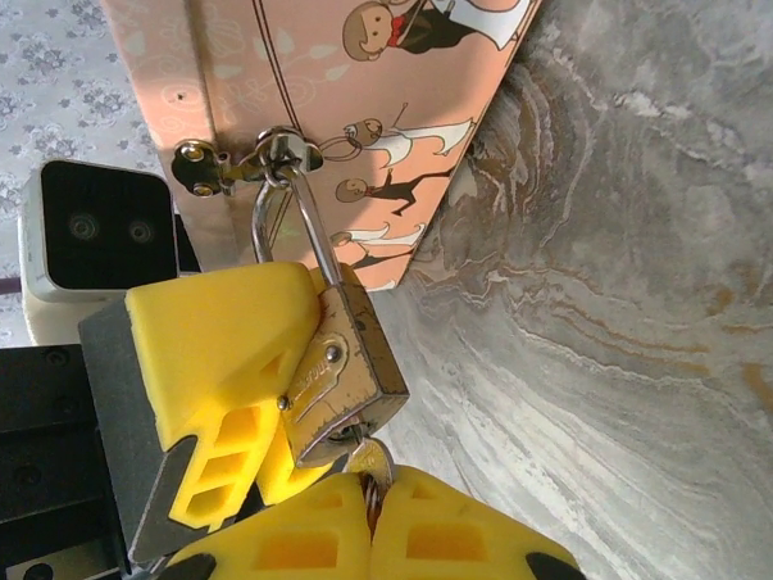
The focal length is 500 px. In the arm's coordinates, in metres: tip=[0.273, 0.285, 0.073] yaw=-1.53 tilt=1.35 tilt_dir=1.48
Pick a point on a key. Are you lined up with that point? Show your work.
Key: at (369, 463)
Spot straight below the gripper: (622, 456)
Gap right in the image ~ 0.002 m
Gap up in the image ~ 0.010 m
Image right, in the arm's axes = (cos(yaw), sin(yaw)) = (cos(-1.53), sin(-1.53)) = (0.041, -0.999)
Image up, in the arm's axes = (-sin(yaw), cos(yaw)) = (0.999, 0.041)
Move = gap right * image right + gap up * image up = 0.002 * (0.041, -0.999) + 0.010 * (0.999, 0.041) = (0.010, -0.002) m
New position = tip + move = (0.273, 0.285) + (0.010, -0.002) = (0.283, 0.283) m
Distance to move = sqrt(0.010**2 + (-0.002)**2) = 0.010 m
Lined up (within 0.02 m)? 0.010 < 0.02, so yes
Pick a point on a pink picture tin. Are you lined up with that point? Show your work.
Pink picture tin: at (324, 76)
Spot straight below the gripper: (622, 456)
Gap right in the image ~ -0.038 m
Gap up in the image ~ 0.077 m
Image right, in the arm's axes = (cos(yaw), sin(yaw)) = (cos(-1.53), sin(-1.53)) = (0.041, -0.999)
Image up, in the arm's axes = (-sin(yaw), cos(yaw)) = (0.999, 0.041)
Move = gap right * image right + gap up * image up = -0.038 * (0.041, -0.999) + 0.077 * (0.999, 0.041) = (0.075, 0.041) m
New position = tip + move = (0.273, 0.285) + (0.075, 0.041) = (0.348, 0.326) m
Distance to move = sqrt(0.075**2 + 0.041**2) = 0.085 m
Lined up (within 0.02 m)? 0.085 >= 0.02, so no
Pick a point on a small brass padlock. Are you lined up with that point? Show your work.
Small brass padlock: at (342, 365)
Spot straight below the gripper: (622, 456)
Gap right in the image ~ -0.007 m
Gap up in the image ~ 0.024 m
Image right, in the arm's axes = (cos(yaw), sin(yaw)) = (cos(-1.53), sin(-1.53)) = (0.041, -0.999)
Image up, in the arm's axes = (-sin(yaw), cos(yaw)) = (0.999, 0.041)
Move = gap right * image right + gap up * image up = -0.007 * (0.041, -0.999) + 0.024 * (0.999, 0.041) = (0.024, 0.008) m
New position = tip + move = (0.273, 0.285) + (0.024, 0.008) = (0.297, 0.293) m
Distance to move = sqrt(0.024**2 + 0.008**2) = 0.025 m
Lined up (within 0.02 m)? 0.025 >= 0.02, so no
